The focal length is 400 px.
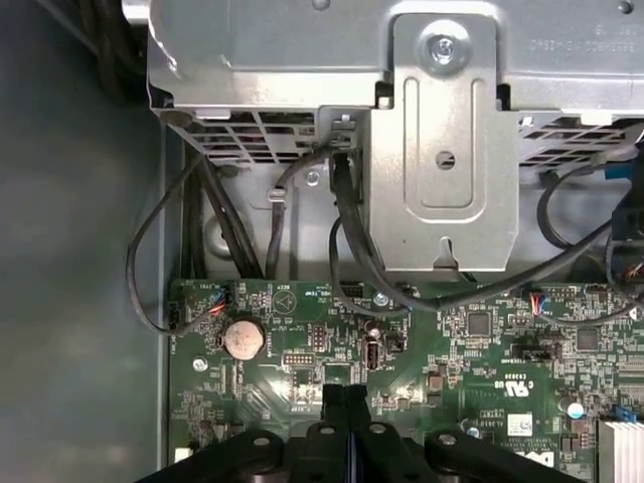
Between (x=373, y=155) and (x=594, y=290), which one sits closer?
(x=373, y=155)

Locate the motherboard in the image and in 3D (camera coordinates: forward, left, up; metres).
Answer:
[453, 352], at (0.209, -0.070, -0.056)

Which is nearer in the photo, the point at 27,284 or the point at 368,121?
the point at 27,284

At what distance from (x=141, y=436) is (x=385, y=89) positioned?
183 mm

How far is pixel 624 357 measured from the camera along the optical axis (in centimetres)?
20.9

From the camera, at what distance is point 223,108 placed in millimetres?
132

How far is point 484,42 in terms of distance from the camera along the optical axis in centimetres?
12.9

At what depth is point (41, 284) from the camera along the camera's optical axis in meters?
0.116

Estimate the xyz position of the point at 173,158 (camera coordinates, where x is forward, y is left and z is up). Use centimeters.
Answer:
(20.7, 7.6, 4.6)

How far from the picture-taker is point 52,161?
0.395 feet

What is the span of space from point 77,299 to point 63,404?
3.4 centimetres

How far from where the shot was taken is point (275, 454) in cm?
10.5

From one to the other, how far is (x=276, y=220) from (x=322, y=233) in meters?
0.027

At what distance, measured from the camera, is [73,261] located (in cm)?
13.2

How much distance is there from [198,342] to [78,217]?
9.8cm

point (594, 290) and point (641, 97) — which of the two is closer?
point (641, 97)

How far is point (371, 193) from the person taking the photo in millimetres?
128

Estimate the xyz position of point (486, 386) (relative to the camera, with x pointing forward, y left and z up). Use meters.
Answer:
(0.209, -0.088, -0.074)
